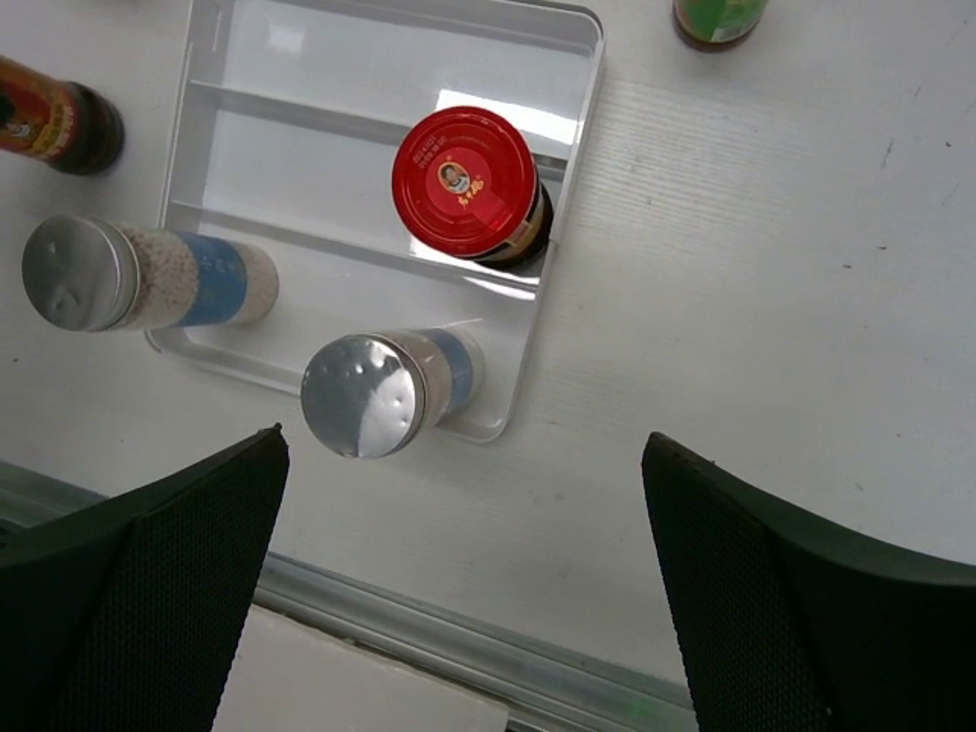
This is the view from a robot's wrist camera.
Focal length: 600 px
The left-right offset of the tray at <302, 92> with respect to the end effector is 12.6 centimeters left.
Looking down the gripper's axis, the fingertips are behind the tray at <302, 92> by 33.3 centimeters.
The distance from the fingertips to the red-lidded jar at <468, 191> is 15.4 centimeters.
